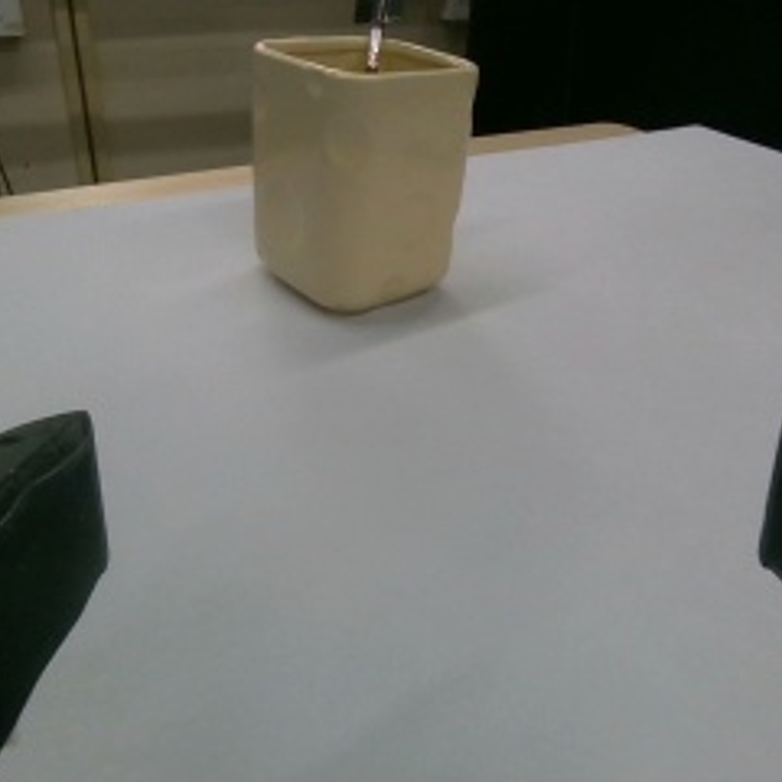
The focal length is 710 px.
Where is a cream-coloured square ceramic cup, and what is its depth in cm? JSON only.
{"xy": [360, 135], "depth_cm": 28.3}
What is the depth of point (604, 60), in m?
1.392
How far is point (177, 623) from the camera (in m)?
0.192
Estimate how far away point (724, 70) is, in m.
1.155
